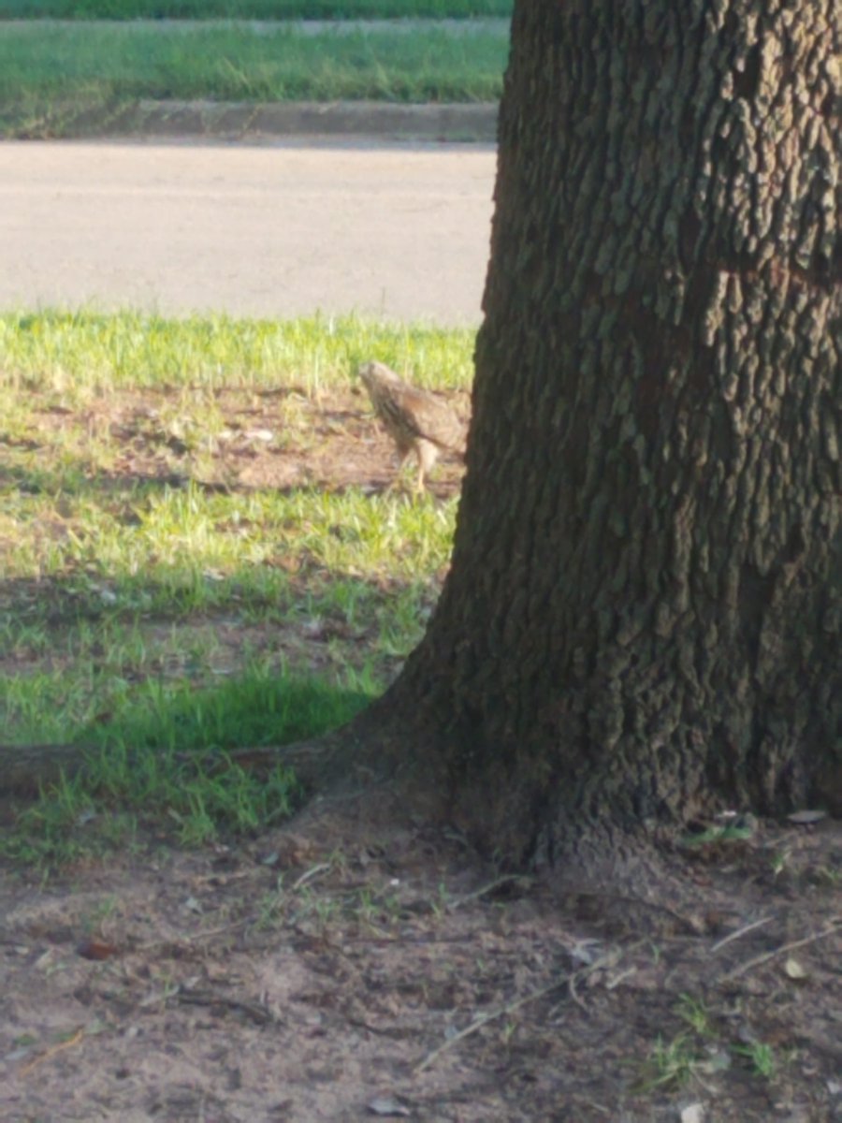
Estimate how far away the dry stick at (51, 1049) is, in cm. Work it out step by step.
Edge pixels: (18, 1071), (85, 1032)
Real size ≈ 14.4 cm
Apparent size = √((85 − 18)² + (1071 − 1032)²) = 78 px
Focal length ≈ 3330 px
Depth = focal length × real size / apparent size = 3330 × 14.4 / 78 = 614.8 cm
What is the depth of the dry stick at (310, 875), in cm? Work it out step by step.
Edge pixels: (291, 888), (329, 862)
Real size ≈ 9.9 cm
Apparent size = √((329 − 291)² + (888 − 862)²) = 46 px
Depth = focal length × real size / apparent size = 3330 × 9.9 / 46 = 716.7 cm
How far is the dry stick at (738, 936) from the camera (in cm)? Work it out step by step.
Edge pixels: (709, 949), (772, 916)
Real size ≈ 13.9 cm
Apparent size = √((772 − 709)² + (949 − 916)²) = 71 px
Depth = focal length × real size / apparent size = 3330 × 13.9 / 71 = 651.9 cm
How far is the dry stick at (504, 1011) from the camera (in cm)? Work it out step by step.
Edge pixels: (413, 1067), (616, 952)
Real size ≈ 44.3 cm
Apparent size = √((616 − 413)² + (1067 − 952)²) = 233 px
Depth = focal length × real size / apparent size = 3330 × 44.3 / 233 = 633.1 cm
